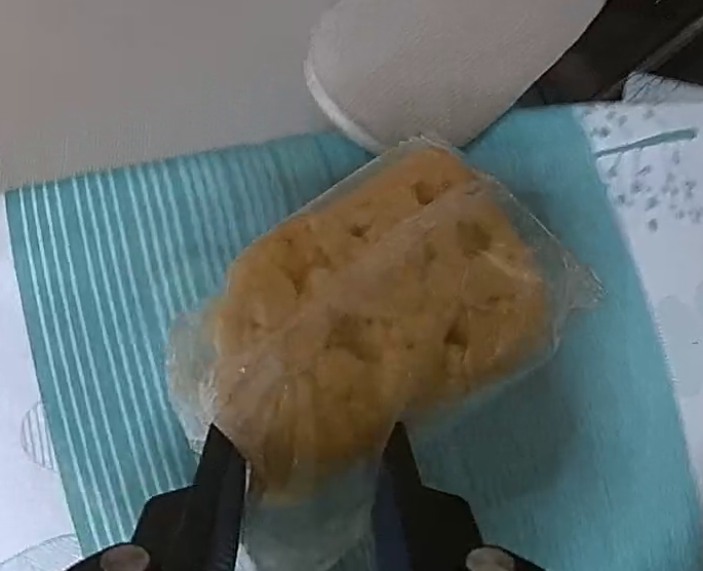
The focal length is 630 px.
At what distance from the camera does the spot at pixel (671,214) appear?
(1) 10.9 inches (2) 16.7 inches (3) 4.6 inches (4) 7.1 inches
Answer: 1
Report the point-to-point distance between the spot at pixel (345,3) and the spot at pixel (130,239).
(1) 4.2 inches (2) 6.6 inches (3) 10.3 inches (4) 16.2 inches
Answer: 1
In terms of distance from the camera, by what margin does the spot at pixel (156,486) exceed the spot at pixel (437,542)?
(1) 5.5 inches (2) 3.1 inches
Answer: 2
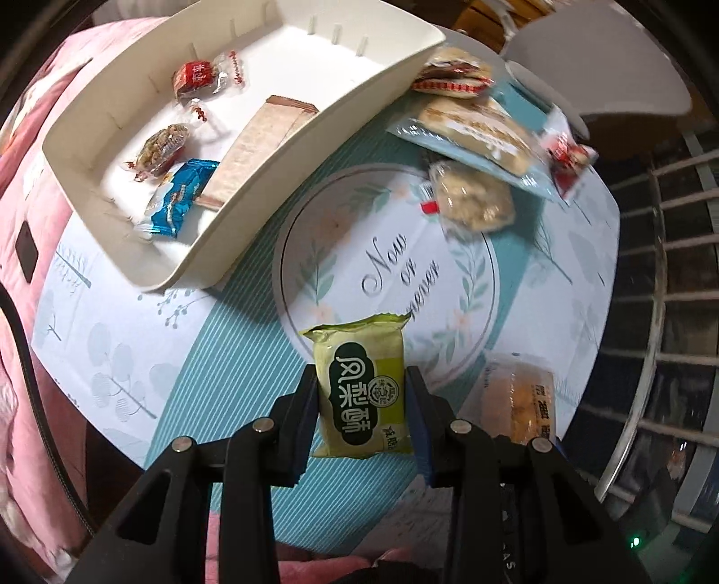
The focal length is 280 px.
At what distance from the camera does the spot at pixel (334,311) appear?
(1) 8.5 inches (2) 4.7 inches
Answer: 1
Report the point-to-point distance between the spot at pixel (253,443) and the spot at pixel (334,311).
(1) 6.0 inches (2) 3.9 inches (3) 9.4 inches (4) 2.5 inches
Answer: 1
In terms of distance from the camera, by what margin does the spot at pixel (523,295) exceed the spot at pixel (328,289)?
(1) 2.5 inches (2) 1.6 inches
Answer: 2
